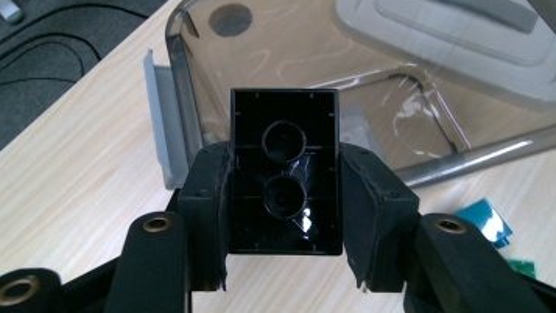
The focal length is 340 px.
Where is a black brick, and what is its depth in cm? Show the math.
Position in the image: (284, 172)
Edge pixels: (281, 89), (281, 254)
Size in the image = 254 - 89 = 165 px
Actual size ≈ 4.8 cm
Depth = focal length * actual size / size in the image = 340 * 4.8 / 165 = 9.9 cm
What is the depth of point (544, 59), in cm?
30.9
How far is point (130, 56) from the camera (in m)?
0.380
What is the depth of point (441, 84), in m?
0.320
